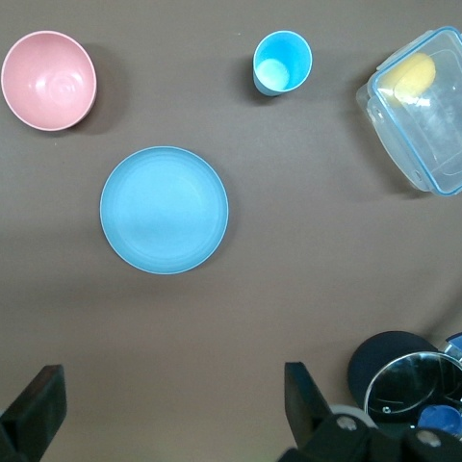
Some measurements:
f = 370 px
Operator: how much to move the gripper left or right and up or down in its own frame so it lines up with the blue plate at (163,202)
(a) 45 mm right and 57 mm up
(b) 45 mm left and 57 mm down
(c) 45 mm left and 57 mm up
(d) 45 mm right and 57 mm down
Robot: (c) 45 mm left and 57 mm up
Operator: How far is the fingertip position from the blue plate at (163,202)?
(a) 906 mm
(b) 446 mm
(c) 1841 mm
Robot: (b) 446 mm
